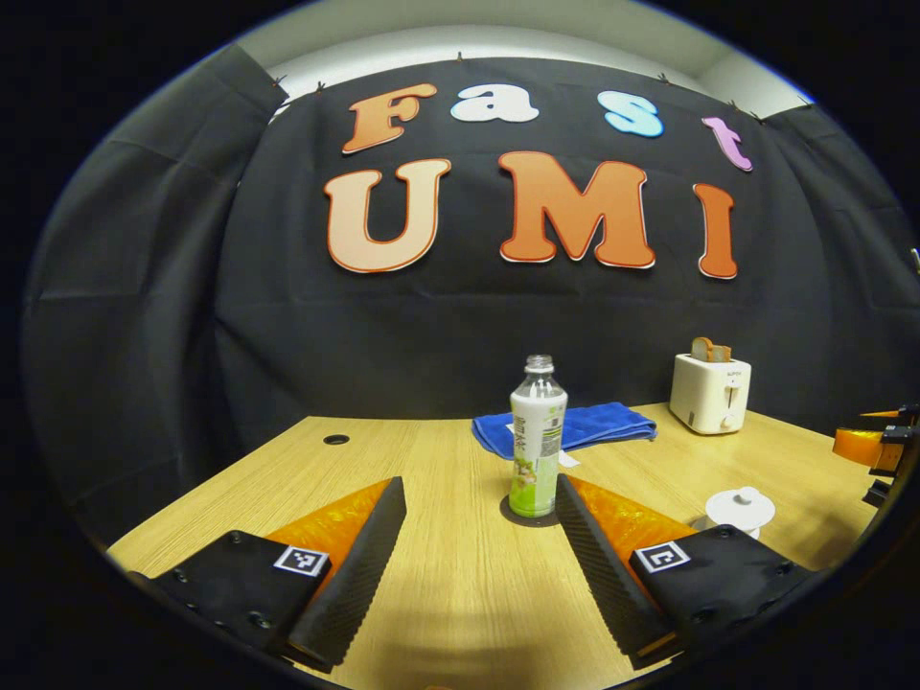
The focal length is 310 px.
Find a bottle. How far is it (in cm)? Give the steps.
Location: (537, 442)
Endpoints: (513, 436), (562, 437)
Size in pixels = √((562 − 513)² + (437 − 436)²) = 49 px
Real size ≈ 5.5 cm
Distance from the camera = focal length × real size / size in pixels = 310 × 5.5 / 49 = 34.8 cm
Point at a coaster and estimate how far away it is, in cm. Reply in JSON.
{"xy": [540, 521], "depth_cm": 33.0}
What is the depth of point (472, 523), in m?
0.333
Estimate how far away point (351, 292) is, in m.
0.702
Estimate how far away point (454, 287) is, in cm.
69.6
